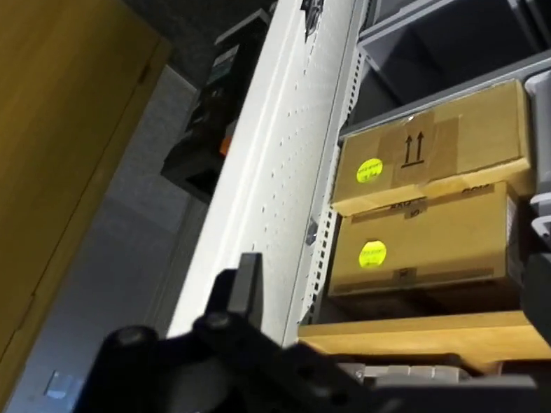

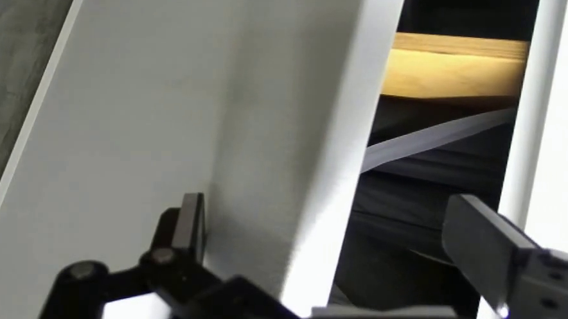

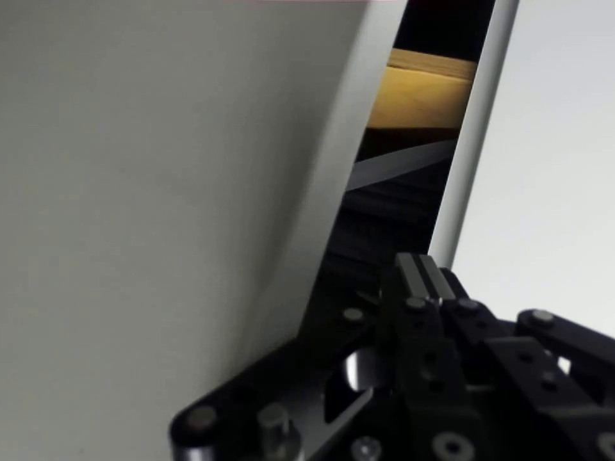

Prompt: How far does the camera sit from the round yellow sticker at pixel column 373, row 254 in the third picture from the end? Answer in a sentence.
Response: The camera is 95.8 cm from the round yellow sticker at pixel column 373, row 254 in the third picture from the end.

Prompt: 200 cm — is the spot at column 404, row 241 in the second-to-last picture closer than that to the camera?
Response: yes

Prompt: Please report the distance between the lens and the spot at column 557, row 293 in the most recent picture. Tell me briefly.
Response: 33.1 cm from the camera.

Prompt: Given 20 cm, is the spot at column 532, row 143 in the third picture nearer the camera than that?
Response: no

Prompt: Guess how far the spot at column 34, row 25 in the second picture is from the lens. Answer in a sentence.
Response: Its depth is about 108.8 cm.

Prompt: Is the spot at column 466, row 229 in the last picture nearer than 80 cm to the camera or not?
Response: yes

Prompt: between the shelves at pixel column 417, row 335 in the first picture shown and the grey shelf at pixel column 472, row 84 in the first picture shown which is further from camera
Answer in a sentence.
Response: The grey shelf, it's more distant.

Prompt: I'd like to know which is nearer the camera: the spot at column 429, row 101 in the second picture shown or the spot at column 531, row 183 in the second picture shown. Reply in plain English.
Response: Closer: the spot at column 531, row 183 in the second picture shown

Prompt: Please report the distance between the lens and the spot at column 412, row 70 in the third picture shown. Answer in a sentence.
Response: Its depth is about 44.8 cm.

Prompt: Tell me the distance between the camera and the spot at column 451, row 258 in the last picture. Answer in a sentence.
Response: I'd say 36.1 cm.

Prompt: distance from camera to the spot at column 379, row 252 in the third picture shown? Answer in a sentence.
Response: I'd estimate 57.3 cm.

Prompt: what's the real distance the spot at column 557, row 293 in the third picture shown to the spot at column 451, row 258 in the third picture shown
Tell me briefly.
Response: Roughly 8.3 cm in a straight line.

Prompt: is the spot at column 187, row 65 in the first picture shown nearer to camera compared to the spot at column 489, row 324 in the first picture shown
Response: no

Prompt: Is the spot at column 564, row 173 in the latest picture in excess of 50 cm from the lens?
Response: no

